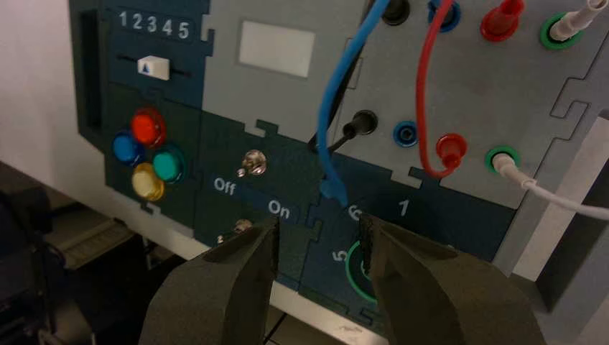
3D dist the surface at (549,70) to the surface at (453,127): 1.7 inches.
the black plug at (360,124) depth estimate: 6.1 inches.
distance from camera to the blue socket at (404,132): 6.3 inches.
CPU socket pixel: Not visible.
